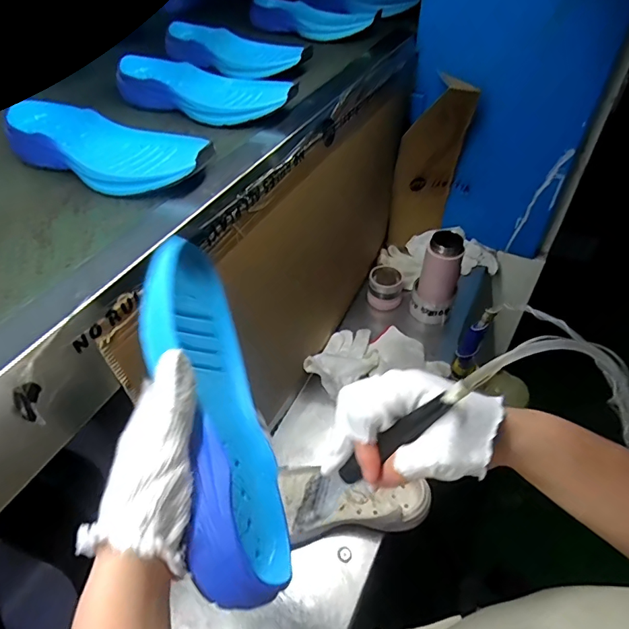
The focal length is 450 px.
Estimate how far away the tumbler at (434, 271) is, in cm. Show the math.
Endpoints: (453, 231), (424, 324)
Physical size ≈ 17.7 cm
Apparent size = √((453 − 424)² + (324 − 231)²) = 97 px
Depth = focal length × physical size ÷ apparent size = 450 × 17.7 ÷ 97 = 82.1 cm
